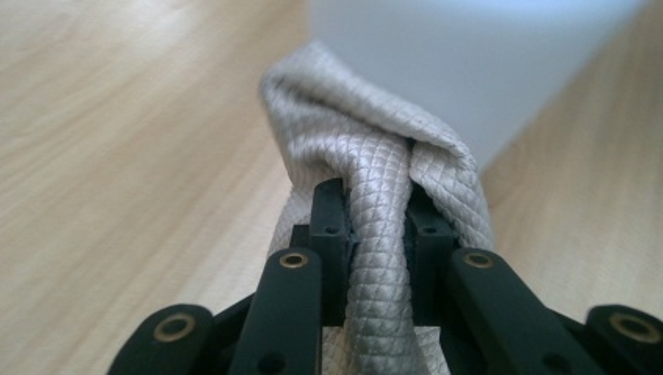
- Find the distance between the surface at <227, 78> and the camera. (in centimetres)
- Estimated at 19.9 centimetres.
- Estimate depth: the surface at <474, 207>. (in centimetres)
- I'd say 9.0 centimetres.
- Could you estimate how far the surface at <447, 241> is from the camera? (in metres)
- Depth: 0.075 metres.
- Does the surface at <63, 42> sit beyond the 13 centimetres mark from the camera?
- yes
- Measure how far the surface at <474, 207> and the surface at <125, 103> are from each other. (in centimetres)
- It comes to 18.8 centimetres.
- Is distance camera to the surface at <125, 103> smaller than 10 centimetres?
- no
